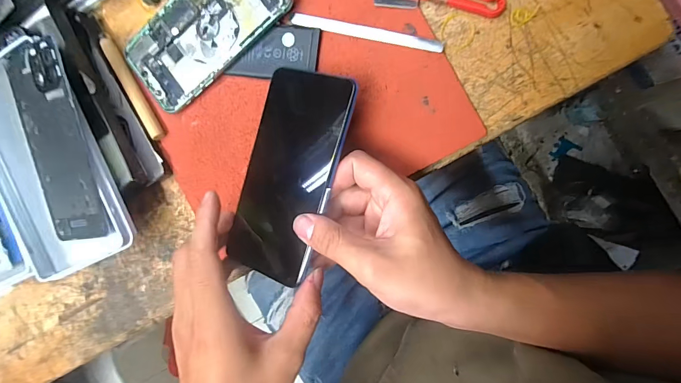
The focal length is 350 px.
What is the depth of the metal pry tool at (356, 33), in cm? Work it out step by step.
Edge pixels: (289, 17), (443, 48)
True span parallel to the image plane ≈ 12.8 cm
Apparent span = sqrt((443 - 289)^2 + (48 - 17)^2) = 157 px
Depth = focal length * true span / apparent span = 350 * 12.8 / 157 = 28.5 cm
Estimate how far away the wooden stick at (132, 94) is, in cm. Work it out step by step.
Edge pixels: (102, 36), (160, 139)
True span parallel to the image plane ≈ 10.5 cm
Apparent span = sqrt((160 - 102)^2 + (139 - 36)^2) = 118 px
Depth = focal length * true span / apparent span = 350 * 10.5 / 118 = 31.1 cm
